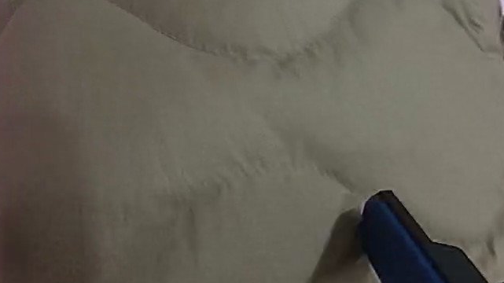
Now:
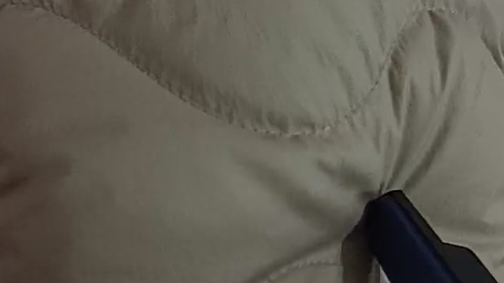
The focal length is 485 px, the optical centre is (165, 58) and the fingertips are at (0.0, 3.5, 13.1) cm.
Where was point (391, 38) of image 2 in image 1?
out of view
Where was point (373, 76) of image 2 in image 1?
[329, 23]
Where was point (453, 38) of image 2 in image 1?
[411, 3]
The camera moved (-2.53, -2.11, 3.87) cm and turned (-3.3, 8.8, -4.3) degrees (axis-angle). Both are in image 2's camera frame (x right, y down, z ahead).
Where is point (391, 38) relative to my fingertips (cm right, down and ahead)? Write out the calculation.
Match in image 1: out of view, so can't triangulate
Depth by eye: about 11.2 cm
Right of the camera: about 5.6 cm
Down from the camera: about -0.5 cm
From the fingertips = (right, down, depth) - fingertips = (5.6, -0.5, 11.2) - (0.0, 3.5, 13.1) = (5.6, -4.0, -1.9) cm
Would the fingertips close on that exact spot? no
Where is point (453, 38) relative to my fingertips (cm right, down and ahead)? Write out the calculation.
Match in image 1: (411, 3)
Lens distortion: too large to triangulate
Depth by eye: about 12.1 cm
Right of the camera: about 8.2 cm
Down from the camera: about -0.6 cm
From the fingertips = (right, down, depth) - fingertips = (8.2, -0.6, 12.1) - (0.0, 3.5, 13.1) = (8.2, -4.1, -1.0) cm
Would the fingertips close on that exact spot? no
